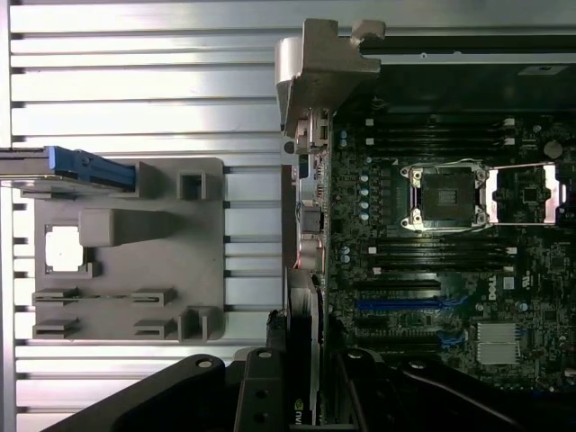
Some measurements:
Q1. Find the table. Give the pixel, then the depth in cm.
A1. [136, 73], 41 cm

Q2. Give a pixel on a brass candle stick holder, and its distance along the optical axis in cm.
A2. I can't find the brass candle stick holder in this picture.

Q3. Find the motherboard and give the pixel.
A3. [432, 261]

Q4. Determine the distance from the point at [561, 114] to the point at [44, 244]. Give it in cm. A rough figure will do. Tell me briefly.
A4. Looks like 59 cm.

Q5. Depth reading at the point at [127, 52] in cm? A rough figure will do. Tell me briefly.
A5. Roughly 41 cm from the viewpoint.

